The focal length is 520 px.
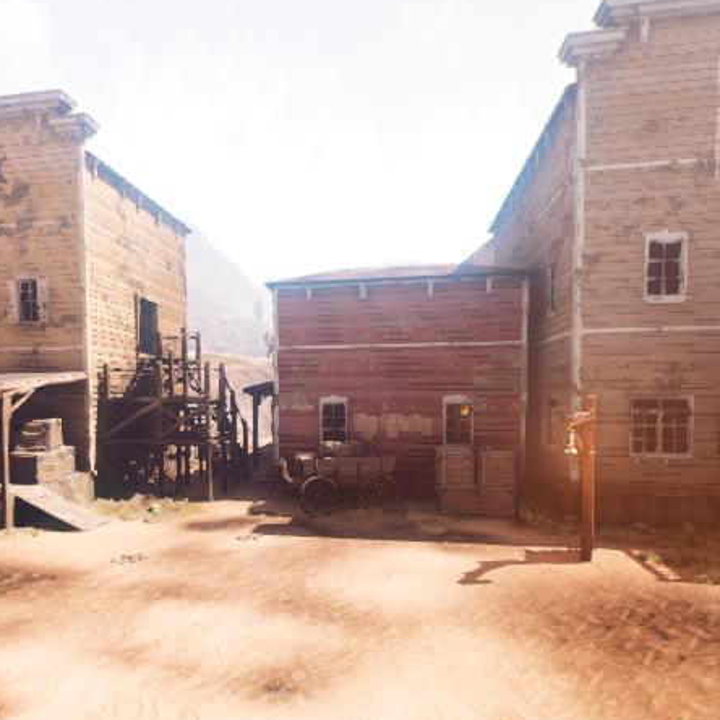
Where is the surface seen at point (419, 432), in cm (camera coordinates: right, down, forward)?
(183, 245, 1698)

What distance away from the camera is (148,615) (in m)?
7.49

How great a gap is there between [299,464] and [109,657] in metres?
9.74

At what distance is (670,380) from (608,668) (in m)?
9.11

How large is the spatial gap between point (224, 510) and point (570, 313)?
11.0 m

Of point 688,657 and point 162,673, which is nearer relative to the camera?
point 162,673

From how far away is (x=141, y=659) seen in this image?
620cm

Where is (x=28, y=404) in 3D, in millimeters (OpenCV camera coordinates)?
(-10951, 1497, 15933)

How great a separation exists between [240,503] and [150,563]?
19.1 feet

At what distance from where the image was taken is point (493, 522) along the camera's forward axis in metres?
13.9

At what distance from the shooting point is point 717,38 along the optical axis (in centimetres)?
1426

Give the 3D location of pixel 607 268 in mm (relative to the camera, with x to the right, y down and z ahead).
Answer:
(6053, -2150, 14065)

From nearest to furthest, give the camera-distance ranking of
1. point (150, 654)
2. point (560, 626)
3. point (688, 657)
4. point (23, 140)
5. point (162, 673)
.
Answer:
point (162, 673) < point (150, 654) < point (688, 657) < point (560, 626) < point (23, 140)

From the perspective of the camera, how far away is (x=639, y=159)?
14.2 m

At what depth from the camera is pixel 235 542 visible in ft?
37.9

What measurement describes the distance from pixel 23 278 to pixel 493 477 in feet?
52.1

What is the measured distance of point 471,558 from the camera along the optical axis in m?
10.8

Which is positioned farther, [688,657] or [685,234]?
[685,234]

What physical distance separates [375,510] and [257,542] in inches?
164

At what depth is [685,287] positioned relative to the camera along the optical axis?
13.9 m

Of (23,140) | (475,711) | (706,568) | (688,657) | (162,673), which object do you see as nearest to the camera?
(475,711)

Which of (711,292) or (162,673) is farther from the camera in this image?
(711,292)

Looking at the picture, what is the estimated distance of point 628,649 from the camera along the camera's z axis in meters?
7.09
